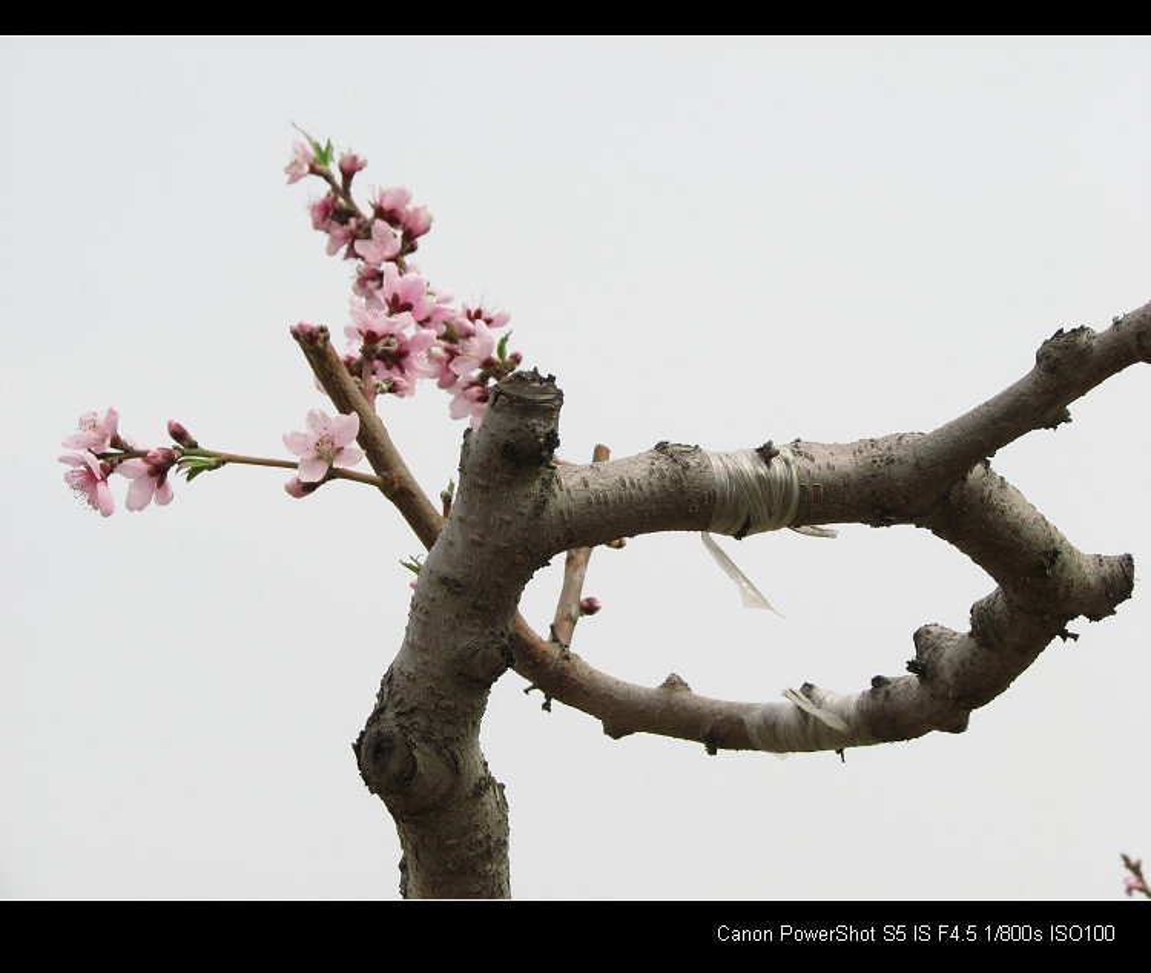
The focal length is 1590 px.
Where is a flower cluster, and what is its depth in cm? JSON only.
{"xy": [401, 293], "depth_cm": 72.1}
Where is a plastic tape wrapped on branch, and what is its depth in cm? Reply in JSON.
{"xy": [752, 508], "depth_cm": 62.6}
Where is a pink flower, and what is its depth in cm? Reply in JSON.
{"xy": [324, 445], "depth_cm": 64.0}
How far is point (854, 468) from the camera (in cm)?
63.9
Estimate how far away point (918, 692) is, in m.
0.732
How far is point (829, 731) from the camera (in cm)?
74.6
